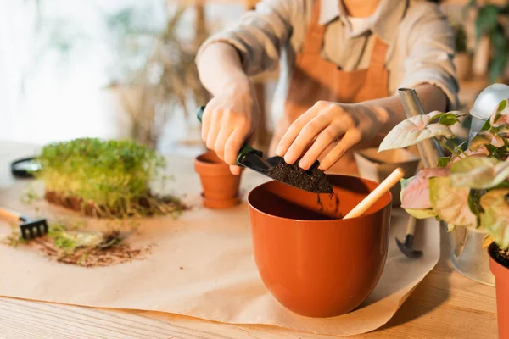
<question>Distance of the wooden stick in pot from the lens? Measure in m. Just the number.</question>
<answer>0.997</answer>
